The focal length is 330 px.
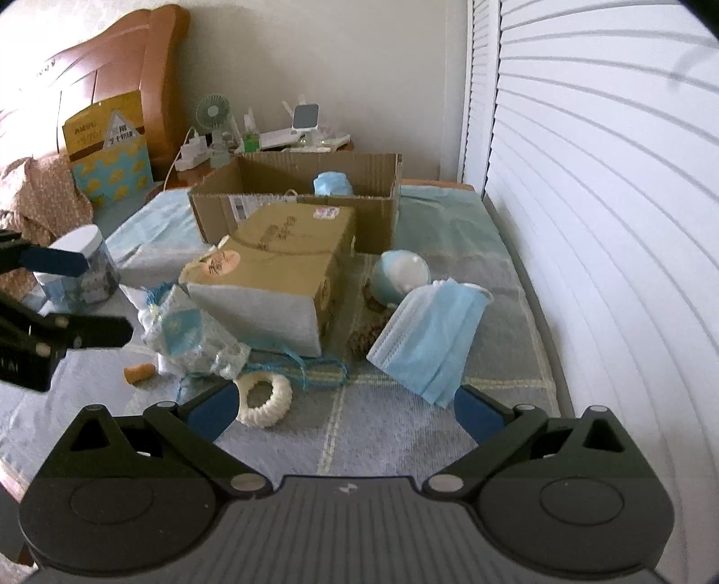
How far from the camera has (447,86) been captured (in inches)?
30.81

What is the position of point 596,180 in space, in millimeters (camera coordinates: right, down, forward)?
(176, -91, 178)

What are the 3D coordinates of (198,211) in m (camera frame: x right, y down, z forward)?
(-0.168, -0.108, 0.339)

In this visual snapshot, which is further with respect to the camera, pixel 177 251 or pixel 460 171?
pixel 460 171

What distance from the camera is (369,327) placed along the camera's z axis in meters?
0.208

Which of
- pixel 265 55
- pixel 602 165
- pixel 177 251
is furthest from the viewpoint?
pixel 265 55

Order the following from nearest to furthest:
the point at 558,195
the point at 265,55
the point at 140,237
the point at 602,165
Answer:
the point at 602,165 < the point at 558,195 < the point at 140,237 < the point at 265,55

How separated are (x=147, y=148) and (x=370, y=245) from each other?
873mm

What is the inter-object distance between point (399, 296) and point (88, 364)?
0.283 metres

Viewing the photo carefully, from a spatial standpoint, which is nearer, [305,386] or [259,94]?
[305,386]

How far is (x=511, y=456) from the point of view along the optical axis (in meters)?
0.064

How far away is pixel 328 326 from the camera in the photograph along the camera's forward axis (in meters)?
0.246

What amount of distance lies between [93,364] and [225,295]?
0.536 feet

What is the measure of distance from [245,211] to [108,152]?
745mm

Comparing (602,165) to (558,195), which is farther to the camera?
(558,195)

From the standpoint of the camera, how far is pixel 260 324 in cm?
22.5

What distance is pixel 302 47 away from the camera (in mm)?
768

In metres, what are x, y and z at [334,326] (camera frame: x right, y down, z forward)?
(-0.011, 0.014, 0.262)

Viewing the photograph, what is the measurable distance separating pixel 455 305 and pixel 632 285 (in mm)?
120

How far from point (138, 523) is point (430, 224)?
38.3cm

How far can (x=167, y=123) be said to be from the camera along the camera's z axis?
775 millimetres

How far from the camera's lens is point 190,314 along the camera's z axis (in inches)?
8.40

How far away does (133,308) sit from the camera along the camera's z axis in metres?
0.296
